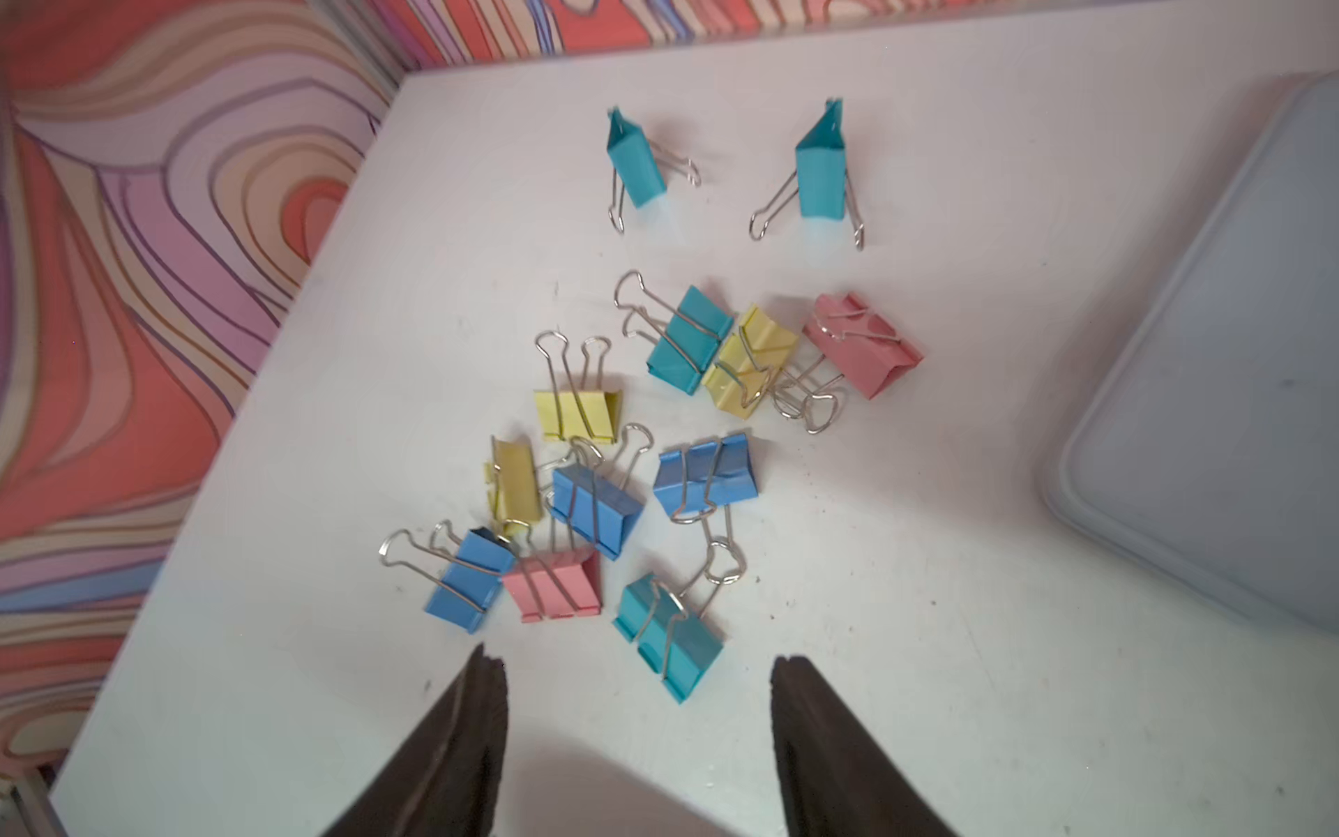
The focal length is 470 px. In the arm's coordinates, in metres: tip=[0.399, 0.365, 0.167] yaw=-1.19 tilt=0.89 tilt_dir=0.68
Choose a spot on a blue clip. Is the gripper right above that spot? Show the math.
Blue clip: at (704, 480)
Where the gripper would land: (756, 644)
Error right in the picture ≈ -0.019 m
Error up in the picture ≈ 0.074 m
Picture right, in the arm's axes = (cos(yaw), sin(yaw)) = (cos(-1.19), sin(-1.19)) = (0.372, -0.928)
Picture up, in the arm's axes = (-sin(yaw), cos(yaw)) = (0.928, 0.372)
Move = error right · picture right + error up · picture up = -0.019 · (0.372, -0.928) + 0.074 · (0.928, 0.372) = (0.062, 0.045) m
Goal = tip + move = (0.399, 0.365) + (0.062, 0.045) = (0.461, 0.410) m
Length of the move = √(0.062² + 0.045²) = 0.077 m
Lined up (within 0.02 m)? 0.077 ≥ 0.02, so no
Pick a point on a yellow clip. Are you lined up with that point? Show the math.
Yellow clip: at (769, 338)
Where the gripper would land: (756, 644)
Error right in the picture ≈ 0.022 m
Error up in the picture ≈ 0.141 m
Picture right, in the arm's axes = (cos(yaw), sin(yaw)) = (cos(-1.19), sin(-1.19)) = (0.372, -0.928)
Picture up, in the arm's axes = (-sin(yaw), cos(yaw)) = (0.928, 0.372)
Move = error right · picture right + error up · picture up = 0.022 · (0.372, -0.928) + 0.141 · (0.928, 0.372) = (0.139, 0.032) m
Goal = tip + move = (0.399, 0.365) + (0.139, 0.032) = (0.538, 0.397) m
Length of the move = √(0.139² + 0.032²) = 0.143 m
Lined up (within 0.02 m)? 0.143 ≥ 0.02, so no
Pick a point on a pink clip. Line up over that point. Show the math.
Pink clip: at (862, 344)
Where the gripper would land: (756, 644)
Error right in the picture ≈ 0.066 m
Error up in the picture ≈ 0.132 m
Picture right, in the arm's axes = (cos(yaw), sin(yaw)) = (cos(-1.19), sin(-1.19)) = (0.372, -0.928)
Picture up, in the arm's axes = (-sin(yaw), cos(yaw)) = (0.928, 0.372)
Move = error right · picture right + error up · picture up = 0.066 · (0.372, -0.928) + 0.132 · (0.928, 0.372) = (0.147, -0.012) m
Goal = tip + move = (0.399, 0.365) + (0.147, -0.012) = (0.546, 0.353) m
Length of the move = √(0.147² + (-0.012)²) = 0.147 m
Lined up to begin with (within 0.02 m)? 0.147 ≥ 0.02, so no
